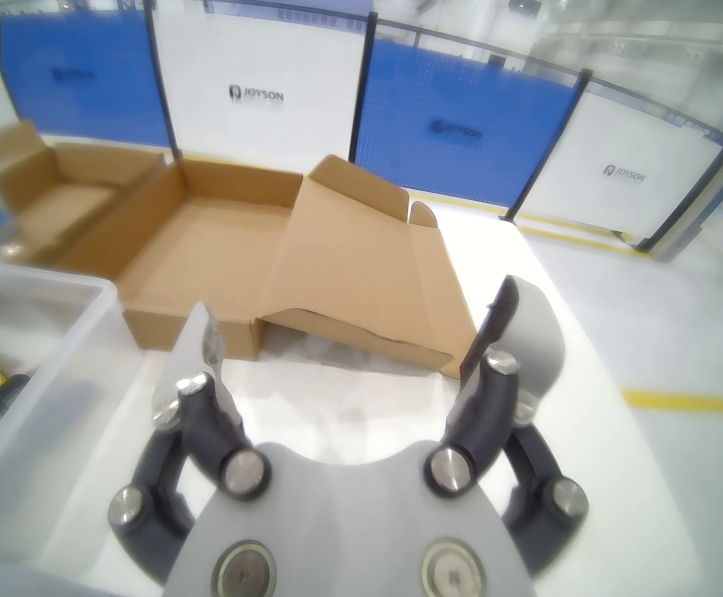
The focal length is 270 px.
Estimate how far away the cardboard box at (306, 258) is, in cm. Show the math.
Actual size ~ 49.3 cm
Opposite edges: (81, 240), (454, 271)
Apparent size = sqrt((454 - 81)**2 + (271 - 240)**2) = 374 px
Distance = focal length * actual size / apparent size = 270 * 49.3 / 374 = 35.6 cm
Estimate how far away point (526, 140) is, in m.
2.06
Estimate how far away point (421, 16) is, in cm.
161.8
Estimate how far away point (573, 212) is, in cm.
250.0
